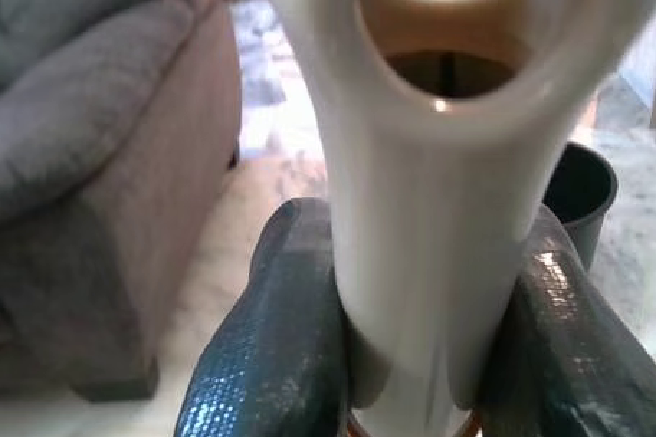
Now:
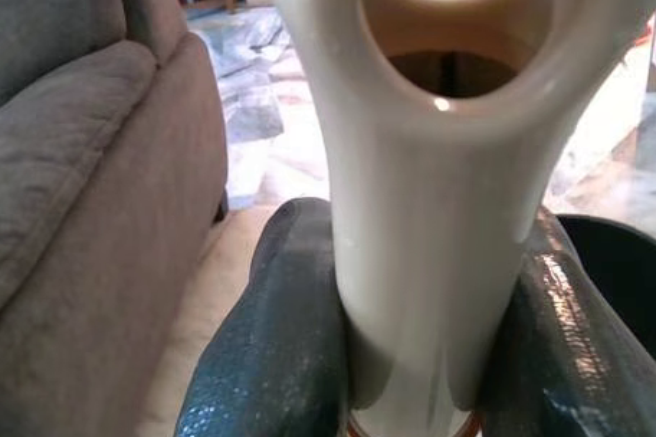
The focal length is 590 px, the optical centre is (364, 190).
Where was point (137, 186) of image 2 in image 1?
[183, 107]
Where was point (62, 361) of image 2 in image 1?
[137, 219]
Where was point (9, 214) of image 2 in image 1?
[105, 100]
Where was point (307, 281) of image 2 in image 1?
on the gripper
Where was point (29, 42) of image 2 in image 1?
out of view
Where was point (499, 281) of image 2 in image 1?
on the gripper
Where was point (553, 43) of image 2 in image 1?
on the gripper
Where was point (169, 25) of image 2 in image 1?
out of view
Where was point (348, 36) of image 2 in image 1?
on the gripper
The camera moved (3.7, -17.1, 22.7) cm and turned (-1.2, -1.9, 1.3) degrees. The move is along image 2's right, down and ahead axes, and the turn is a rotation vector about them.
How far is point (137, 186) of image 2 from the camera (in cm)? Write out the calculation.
Match in image 1: (183, 107)
Lens distortion: small
With the camera's turn undone = (183, 107) rotated by (1.2, 1.9, -1.3) degrees = (202, 99)
Shift in y = 99 - 186 = -87 px
Pixels from centre = 99 - 190 = -91 px
Depth = (focal length * move down - pixels from centre * move ahead) / shift = (590 * (-17.1) - (-91) * 22.7) / (-87) = (-10089 - (-2065.7)) / (-87) = -8023.3 / (-87) = 92.2 cm
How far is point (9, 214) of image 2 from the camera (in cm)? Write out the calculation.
Match in image 1: (105, 100)
Lens distortion: small
With the camera's turn undone = (105, 100) rotated by (1.2, 1.9, -1.3) degrees = (125, 94)
Shift in y = 94 - 214 = -120 px
Pixels from centre = 94 - 190 = -96 px
Depth = (focal length * move down - pixels from centre * move ahead) / shift = (590 * (-17.1) - (-96) * 22.7) / (-120) = (-10089 - (-2179.2)) / (-120) = -7909.8 / (-120) = 65.9 cm
